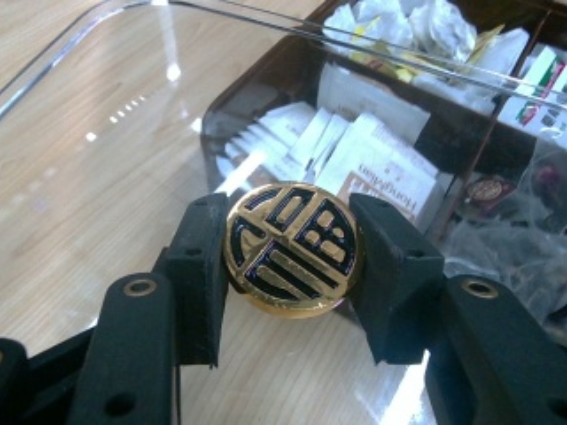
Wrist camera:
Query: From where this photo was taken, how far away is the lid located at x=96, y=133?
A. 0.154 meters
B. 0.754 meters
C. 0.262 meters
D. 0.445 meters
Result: C.
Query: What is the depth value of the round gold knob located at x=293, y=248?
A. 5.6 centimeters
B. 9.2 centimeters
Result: B.
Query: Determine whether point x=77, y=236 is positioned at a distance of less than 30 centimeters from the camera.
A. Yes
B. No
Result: A.
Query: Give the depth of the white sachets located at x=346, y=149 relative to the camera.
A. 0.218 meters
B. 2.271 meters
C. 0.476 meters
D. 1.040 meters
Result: A.
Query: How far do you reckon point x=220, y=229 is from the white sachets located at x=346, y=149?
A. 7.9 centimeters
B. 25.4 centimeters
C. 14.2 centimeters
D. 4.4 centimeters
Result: C.
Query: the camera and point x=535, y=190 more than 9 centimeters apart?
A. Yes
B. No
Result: A.
